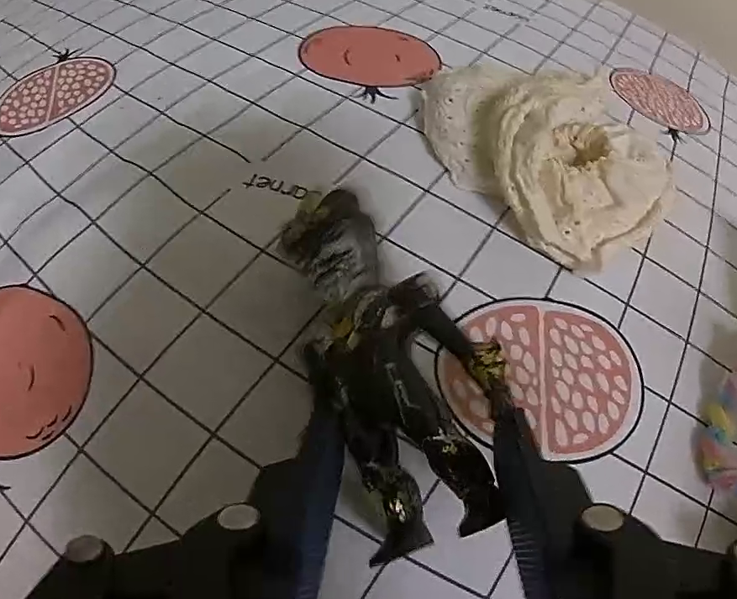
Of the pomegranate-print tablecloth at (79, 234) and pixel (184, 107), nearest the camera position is the pomegranate-print tablecloth at (79, 234).
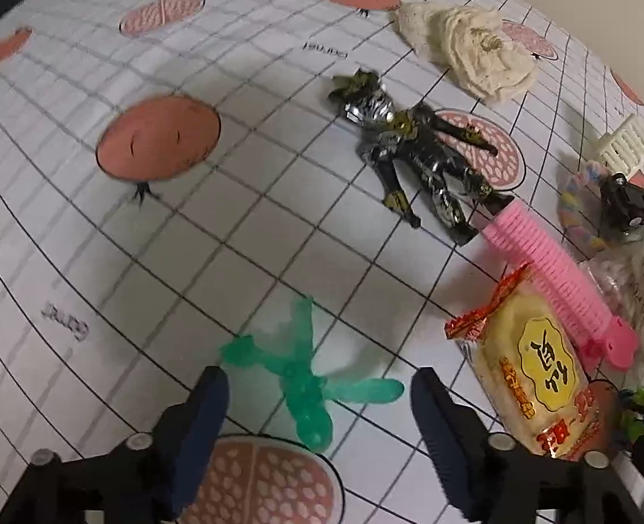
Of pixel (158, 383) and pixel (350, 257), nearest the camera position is pixel (158, 383).
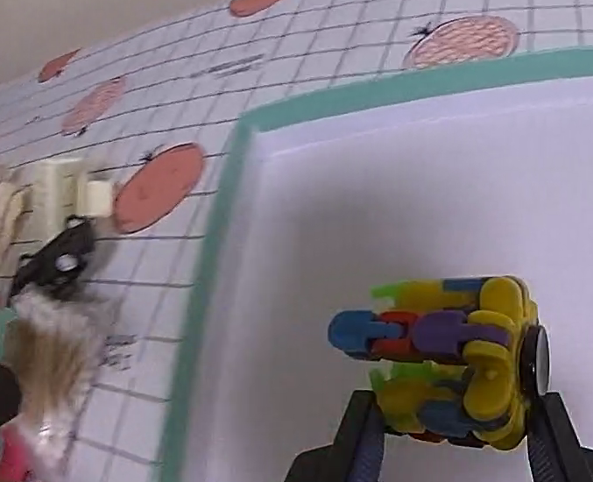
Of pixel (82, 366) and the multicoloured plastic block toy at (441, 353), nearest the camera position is the multicoloured plastic block toy at (441, 353).
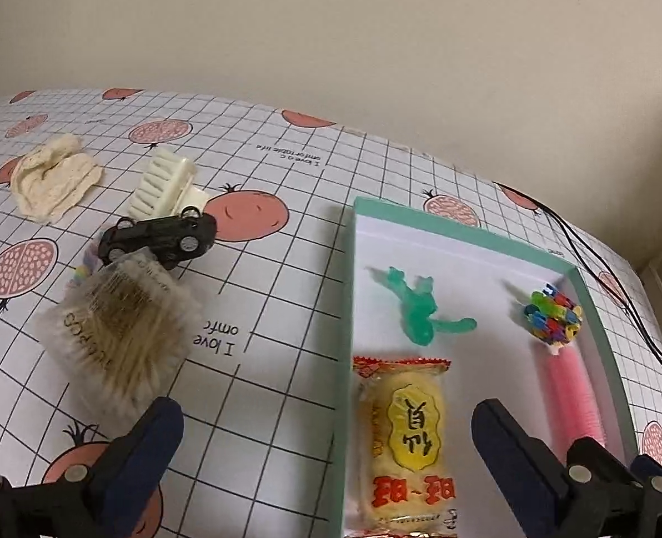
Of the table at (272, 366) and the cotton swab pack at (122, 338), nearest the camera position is the cotton swab pack.
